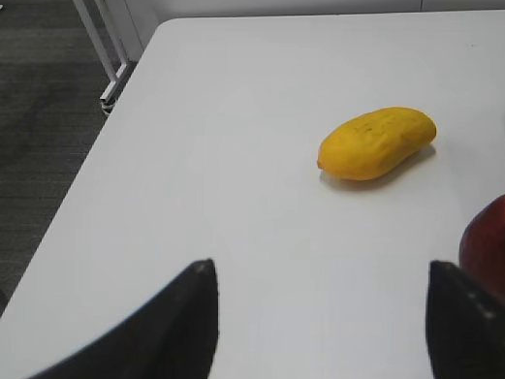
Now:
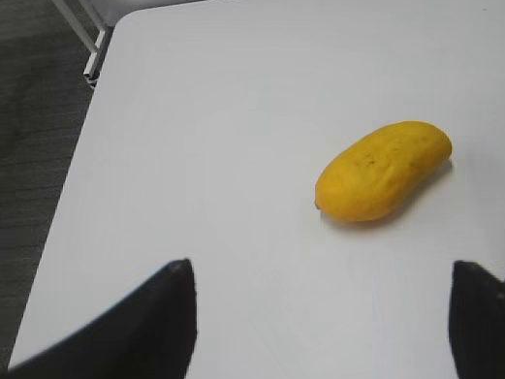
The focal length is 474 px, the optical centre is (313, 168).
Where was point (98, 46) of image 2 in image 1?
[118, 76]
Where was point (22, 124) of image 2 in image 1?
[31, 138]
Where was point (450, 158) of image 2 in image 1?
[433, 142]
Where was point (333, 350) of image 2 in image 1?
[321, 275]
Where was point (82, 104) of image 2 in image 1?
[93, 127]
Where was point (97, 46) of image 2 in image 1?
[117, 75]
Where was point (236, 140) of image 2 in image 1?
[253, 117]
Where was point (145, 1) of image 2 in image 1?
[187, 11]
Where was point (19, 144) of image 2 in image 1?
[25, 156]
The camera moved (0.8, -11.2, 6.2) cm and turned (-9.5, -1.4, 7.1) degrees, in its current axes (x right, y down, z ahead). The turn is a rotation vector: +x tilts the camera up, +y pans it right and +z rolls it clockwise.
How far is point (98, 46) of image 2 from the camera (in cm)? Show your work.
In image 1: (118, 76)
Lens distortion: small
Corrected for the turn = (118, 76) rotated by (9.5, 1.4, -7.1) degrees = (108, 18)
Parallax in y = 18 - 46 = -28 px
Pixels from centre = 18 - 168 = -150 px
Depth = (focal length * move down - pixels from centre * move ahead) / parallax = (474 * (-11.2) - (-150) * 6.2) / (-28) = (-5308.8 - (-930)) / (-28) = -4378.8 / (-28) = 156.4 cm
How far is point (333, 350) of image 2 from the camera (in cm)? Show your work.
In image 1: (321, 275)
Lens distortion: small
Corrected for the turn = (321, 275) rotated by (9.5, 1.4, -7.1) degrees = (340, 192)
Parallax in y = 192 - 350 = -158 px
Pixels from centre = 192 - 168 = 24 px
Depth = (focal length * move down - pixels from centre * move ahead) / parallax = (474 * (-11.2) - 24 * 6.2) / (-158) = (-5308.8 - 148.8) / (-158) = -5457.6 / (-158) = 34.5 cm
